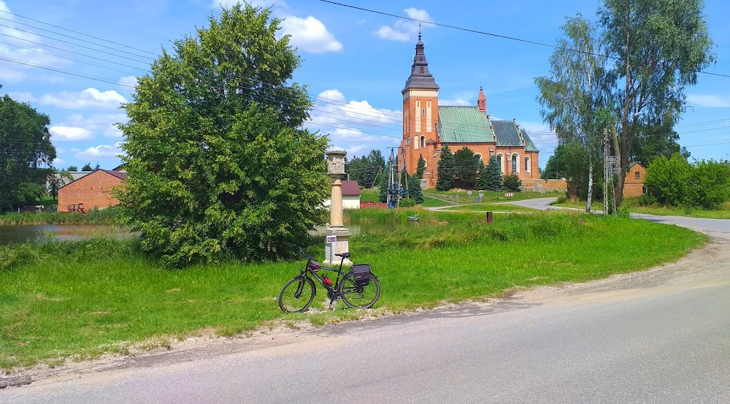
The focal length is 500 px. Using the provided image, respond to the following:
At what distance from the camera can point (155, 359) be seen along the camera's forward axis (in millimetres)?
5906

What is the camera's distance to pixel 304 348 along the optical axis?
20.5 ft

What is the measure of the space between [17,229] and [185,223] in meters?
32.2

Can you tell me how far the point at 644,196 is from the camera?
171 feet

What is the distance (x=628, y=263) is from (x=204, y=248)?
12.3m

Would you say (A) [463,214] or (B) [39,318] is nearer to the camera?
(B) [39,318]

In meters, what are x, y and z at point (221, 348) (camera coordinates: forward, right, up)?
(6.38, -1.82, -1.87)

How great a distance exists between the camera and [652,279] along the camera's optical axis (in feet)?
40.0

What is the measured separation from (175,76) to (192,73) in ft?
3.56

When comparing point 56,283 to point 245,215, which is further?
point 245,215

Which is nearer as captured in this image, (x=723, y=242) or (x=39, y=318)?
(x=39, y=318)

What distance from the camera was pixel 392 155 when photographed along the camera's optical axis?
6650 cm

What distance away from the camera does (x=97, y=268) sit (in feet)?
46.0

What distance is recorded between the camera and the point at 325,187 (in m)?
19.7

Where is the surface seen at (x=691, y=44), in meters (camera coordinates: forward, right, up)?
(29.94, 19.50, 9.41)

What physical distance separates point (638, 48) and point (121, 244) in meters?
31.6

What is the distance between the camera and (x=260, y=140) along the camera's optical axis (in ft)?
48.8

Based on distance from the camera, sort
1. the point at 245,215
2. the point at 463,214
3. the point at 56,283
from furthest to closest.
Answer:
the point at 463,214, the point at 245,215, the point at 56,283

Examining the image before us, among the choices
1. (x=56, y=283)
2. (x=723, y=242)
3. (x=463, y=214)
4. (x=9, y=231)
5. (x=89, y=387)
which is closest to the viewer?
(x=89, y=387)

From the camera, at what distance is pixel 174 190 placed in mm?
14148

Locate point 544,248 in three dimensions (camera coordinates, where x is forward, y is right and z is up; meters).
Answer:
(17.94, 6.41, -1.67)

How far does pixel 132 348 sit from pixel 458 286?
6915 millimetres

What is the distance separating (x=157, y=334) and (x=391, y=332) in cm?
325
